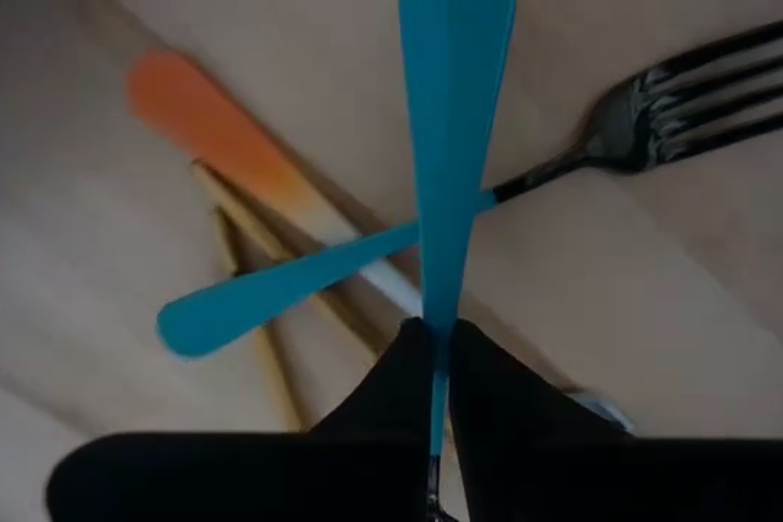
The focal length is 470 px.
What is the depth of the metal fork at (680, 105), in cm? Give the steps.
Actual size ~ 2.2 cm
Edge pixels: (666, 59), (696, 155)
Apparent size = sqrt((696 - 666)**2 + (155 - 59)**2) = 101 px
Distance from the camera = focal length * actual size / apparent size = 470 * 2.2 / 101 = 10.2 cm
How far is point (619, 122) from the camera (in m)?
0.10
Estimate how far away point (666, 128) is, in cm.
10.2
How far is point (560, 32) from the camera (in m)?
0.10
